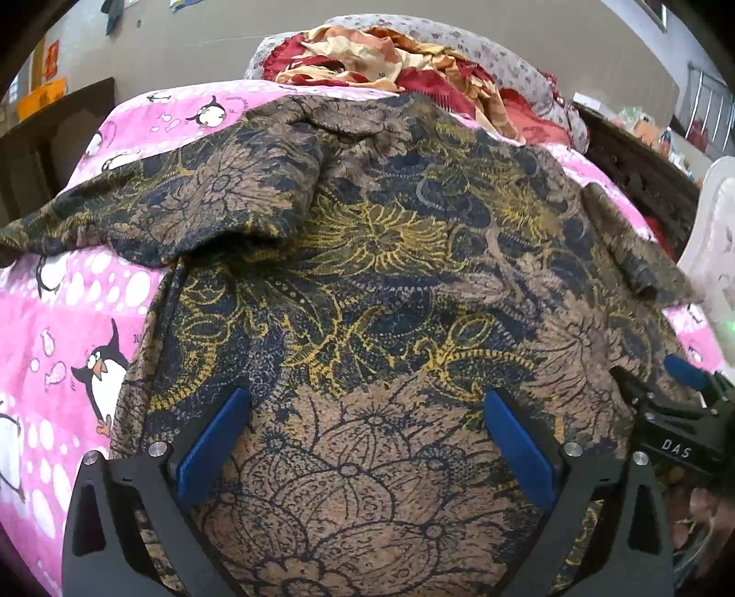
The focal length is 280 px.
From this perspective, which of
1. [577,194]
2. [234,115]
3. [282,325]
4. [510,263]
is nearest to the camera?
[282,325]

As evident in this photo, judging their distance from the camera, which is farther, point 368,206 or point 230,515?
point 368,206

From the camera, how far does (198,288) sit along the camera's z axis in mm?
123

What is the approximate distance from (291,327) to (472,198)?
18.3 centimetres

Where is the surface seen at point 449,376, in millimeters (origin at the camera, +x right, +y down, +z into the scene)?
(36, 31, 118)

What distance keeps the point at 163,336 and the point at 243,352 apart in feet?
0.137

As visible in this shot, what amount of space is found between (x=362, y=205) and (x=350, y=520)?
0.183m

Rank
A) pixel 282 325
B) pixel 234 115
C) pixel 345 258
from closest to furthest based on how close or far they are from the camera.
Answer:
pixel 282 325
pixel 345 258
pixel 234 115

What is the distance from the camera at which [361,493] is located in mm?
84

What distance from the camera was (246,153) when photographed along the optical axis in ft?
0.512

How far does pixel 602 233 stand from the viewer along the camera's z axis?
9.58 inches

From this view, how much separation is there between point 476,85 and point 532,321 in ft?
2.735

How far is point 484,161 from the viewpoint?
244mm

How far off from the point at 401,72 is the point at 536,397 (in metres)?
0.789

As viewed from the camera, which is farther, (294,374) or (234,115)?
(234,115)

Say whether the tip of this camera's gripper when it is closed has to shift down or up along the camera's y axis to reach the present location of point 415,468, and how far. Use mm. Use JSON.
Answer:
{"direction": "down", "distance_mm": 25}

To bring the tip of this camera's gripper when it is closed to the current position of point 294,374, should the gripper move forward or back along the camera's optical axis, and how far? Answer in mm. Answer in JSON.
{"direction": "back", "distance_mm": 20}

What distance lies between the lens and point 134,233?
5.01 inches

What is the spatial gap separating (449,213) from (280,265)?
0.128m

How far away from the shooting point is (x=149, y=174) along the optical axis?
0.166 metres

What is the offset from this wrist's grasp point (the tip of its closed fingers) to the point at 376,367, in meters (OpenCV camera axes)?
(0.004, -0.009, -0.013)

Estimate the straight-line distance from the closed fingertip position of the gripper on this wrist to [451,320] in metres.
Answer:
0.050

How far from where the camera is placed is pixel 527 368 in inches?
4.78

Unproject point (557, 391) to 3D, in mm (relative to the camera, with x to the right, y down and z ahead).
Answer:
(97, 43, 116)

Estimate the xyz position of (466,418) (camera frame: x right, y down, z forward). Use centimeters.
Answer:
(4.1, 4.6, 10.6)

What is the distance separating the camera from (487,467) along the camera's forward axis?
0.092 meters
